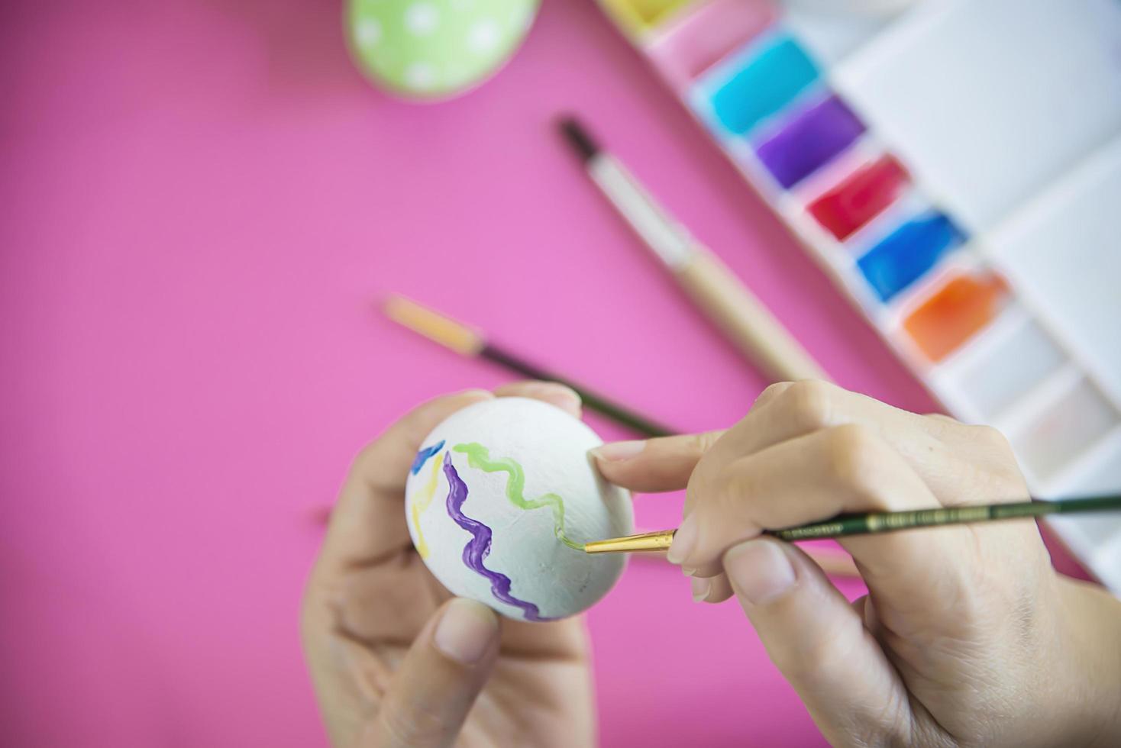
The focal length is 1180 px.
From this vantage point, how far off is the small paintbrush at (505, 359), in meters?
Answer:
0.291 m.
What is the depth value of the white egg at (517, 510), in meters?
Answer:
0.205 m.
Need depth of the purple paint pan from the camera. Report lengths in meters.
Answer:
0.295 m.
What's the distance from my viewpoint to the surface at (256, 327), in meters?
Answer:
0.299 m.
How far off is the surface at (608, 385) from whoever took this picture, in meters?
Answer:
0.298 m.
